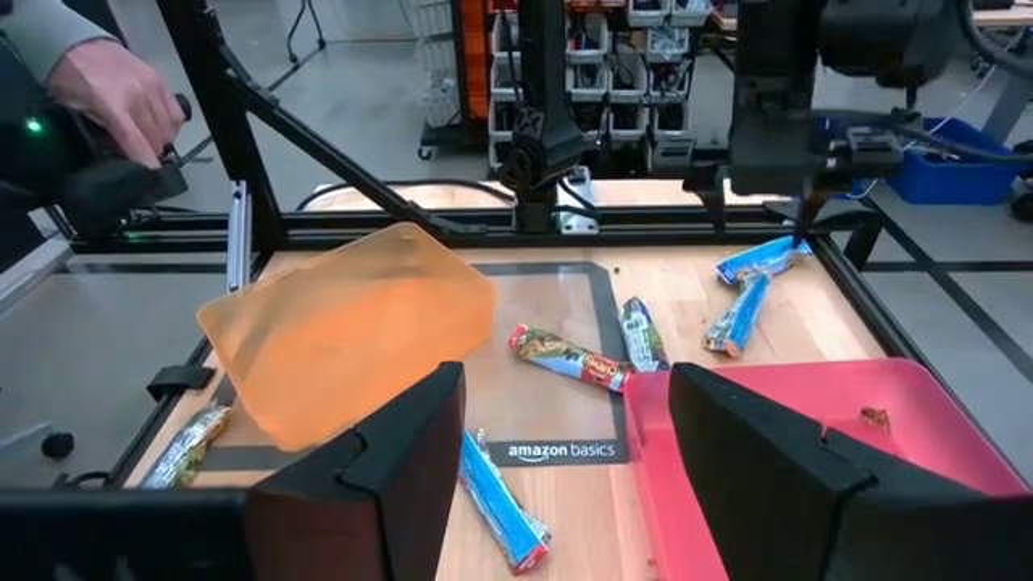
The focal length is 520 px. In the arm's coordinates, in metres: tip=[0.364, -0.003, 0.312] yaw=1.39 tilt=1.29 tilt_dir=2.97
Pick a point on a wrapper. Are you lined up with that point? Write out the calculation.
Wrapper: at (522, 535)
Where the gripper would land if lowered straight down: below the picture
Error right in the picture ≈ -0.020 m
Error up in the picture ≈ 0.124 m
Picture right, in the arm's axes = (cos(yaw), sin(yaw)) = (cos(1.39), sin(1.39)) = (0.180, 0.984)
Picture up, in the arm's axes = (-sin(yaw), cos(yaw)) = (-0.984, 0.180)
Move = error right · picture right + error up · picture up = -0.020 · (0.180, 0.984) + 0.124 · (-0.984, 0.180) = (-0.126, 0.003) m
New position = tip + move = (0.364, -0.003) + (-0.126, 0.003) = (0.238, 0.000) m
Length of the move = √((-0.126)² + 0.003²) = 0.126 m
Lined up (within 0.02 m)? 0.126 ≥ 0.02, so no
